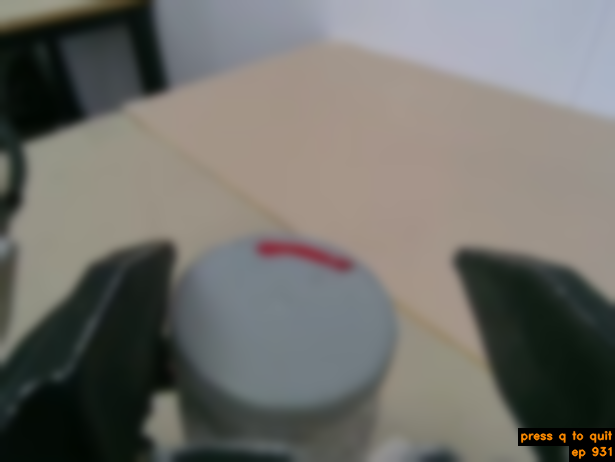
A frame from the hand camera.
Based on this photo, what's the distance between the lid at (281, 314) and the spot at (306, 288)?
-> 0.8 centimetres.
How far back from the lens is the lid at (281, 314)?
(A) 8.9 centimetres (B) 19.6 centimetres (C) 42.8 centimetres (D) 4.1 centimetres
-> A
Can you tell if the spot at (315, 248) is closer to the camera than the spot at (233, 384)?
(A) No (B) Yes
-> A
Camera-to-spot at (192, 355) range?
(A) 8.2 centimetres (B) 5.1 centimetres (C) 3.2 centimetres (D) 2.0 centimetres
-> A
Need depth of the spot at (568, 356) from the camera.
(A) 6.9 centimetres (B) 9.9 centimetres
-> A
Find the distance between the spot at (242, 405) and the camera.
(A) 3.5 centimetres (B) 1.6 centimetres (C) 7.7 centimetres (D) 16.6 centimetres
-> C
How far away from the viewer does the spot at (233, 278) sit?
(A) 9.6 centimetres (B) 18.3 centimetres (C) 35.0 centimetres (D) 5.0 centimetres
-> A
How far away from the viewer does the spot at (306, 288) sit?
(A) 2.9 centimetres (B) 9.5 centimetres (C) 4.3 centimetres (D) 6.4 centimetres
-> B
